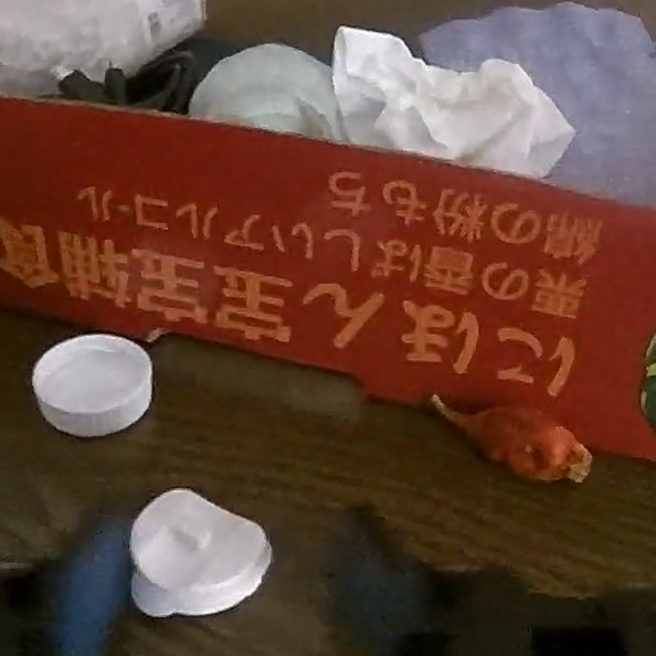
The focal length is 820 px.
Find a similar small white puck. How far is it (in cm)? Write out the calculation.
Position in the image: (91, 382)
Edges: (33, 386), (151, 386)
Span in the image = 151 - 33 = 118 px
Actual span ≈ 3.1 cm
Distance = focal length × actual span / span in the image = 820 × 3.1 / 118 = 21.5 cm
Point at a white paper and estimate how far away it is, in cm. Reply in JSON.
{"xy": [489, 117], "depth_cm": 22.3}
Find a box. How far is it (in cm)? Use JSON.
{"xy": [415, 277], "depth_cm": 18.4}
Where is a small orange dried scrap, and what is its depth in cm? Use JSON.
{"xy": [514, 436], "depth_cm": 18.9}
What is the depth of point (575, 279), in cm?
16.8
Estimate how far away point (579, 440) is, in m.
0.194
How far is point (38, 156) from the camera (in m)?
0.201
